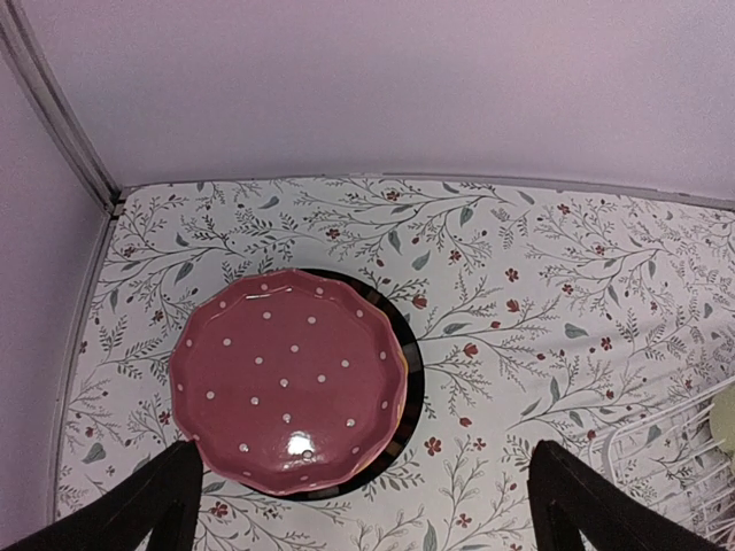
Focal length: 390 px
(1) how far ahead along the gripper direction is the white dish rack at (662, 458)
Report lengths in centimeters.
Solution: 13.4
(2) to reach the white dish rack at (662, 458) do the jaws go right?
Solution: Yes
